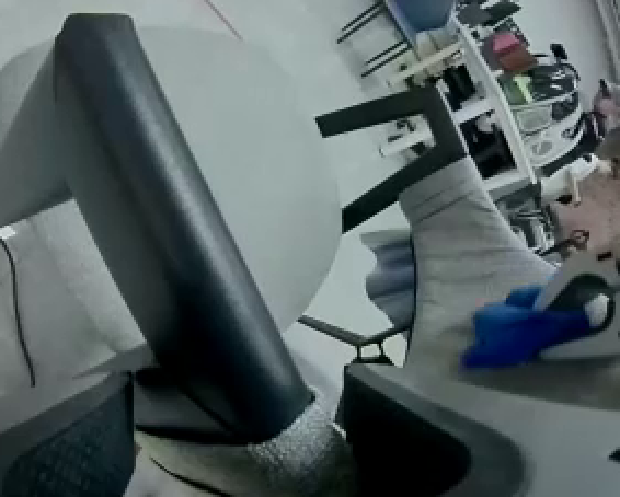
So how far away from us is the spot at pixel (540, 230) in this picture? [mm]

3416 mm

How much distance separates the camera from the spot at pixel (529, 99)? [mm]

1499 mm

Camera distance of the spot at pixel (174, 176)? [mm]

66 mm

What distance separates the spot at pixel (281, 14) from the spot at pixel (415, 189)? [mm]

1582 mm

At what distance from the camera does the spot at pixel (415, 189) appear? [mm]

477 mm

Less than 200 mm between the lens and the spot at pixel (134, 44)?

yes

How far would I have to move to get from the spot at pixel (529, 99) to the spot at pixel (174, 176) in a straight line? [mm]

1984 mm

